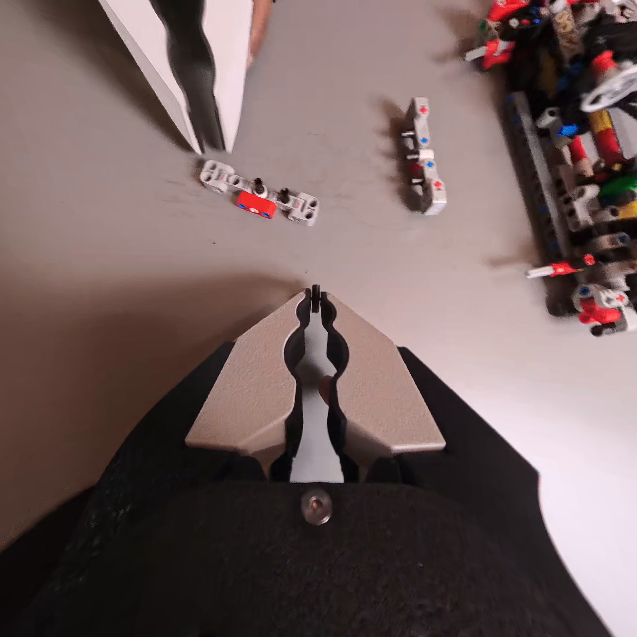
- If I drew a straight line from pixel (x=313, y=17) to pixel (x=24, y=327), how long would it be? I need it in cm. Leave out the unit.
= 27.3
- Estimate the camera's range to pixel (x=308, y=231). I need it in cm. Leave out the unit.
= 16.9
- How much more distant from the viewpoint is pixel (x=296, y=13) than pixel (x=25, y=205)? I need it in cm. Leave out the unit.
= 2.9
- how much deeper in the frame is pixel (x=313, y=17) than pixel (x=629, y=477)
I need it in cm. Leave out the unit.
= 2.5
- distance camera pixel (x=24, y=327)
I need it in cm. Leave out the unit.
= 15.0
